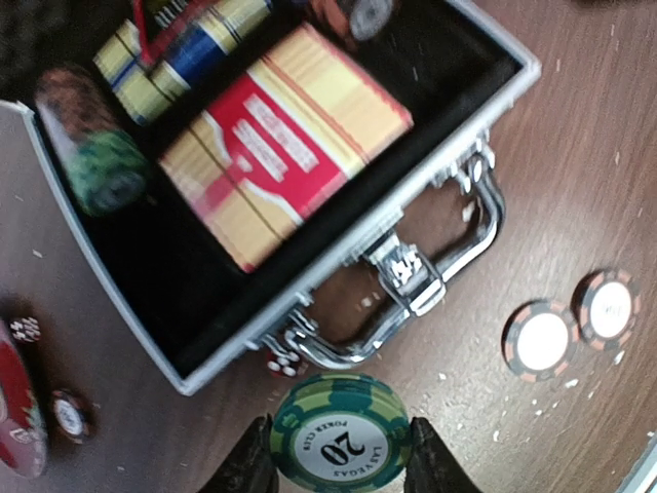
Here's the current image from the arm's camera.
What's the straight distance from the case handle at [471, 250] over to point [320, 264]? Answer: about 6.5 cm
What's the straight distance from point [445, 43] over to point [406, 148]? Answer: about 6.4 cm
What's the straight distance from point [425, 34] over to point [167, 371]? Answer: about 19.1 cm
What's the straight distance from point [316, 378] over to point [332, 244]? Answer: about 5.0 cm
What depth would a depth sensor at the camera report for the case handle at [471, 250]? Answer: about 13.9 cm
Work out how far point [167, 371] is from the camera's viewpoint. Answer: about 13.1 cm
